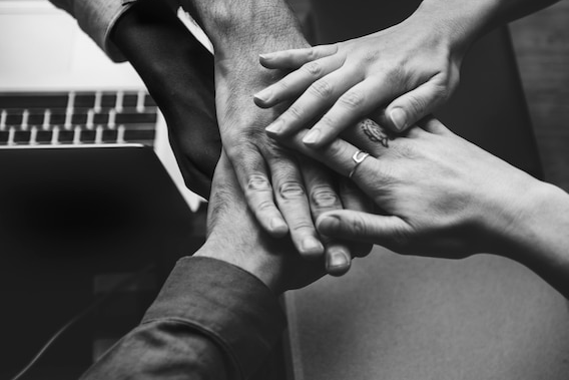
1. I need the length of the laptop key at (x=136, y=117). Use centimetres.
Around 3.4 cm, longest side.
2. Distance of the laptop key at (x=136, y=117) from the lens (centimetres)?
I'd estimate 76.5 cm.
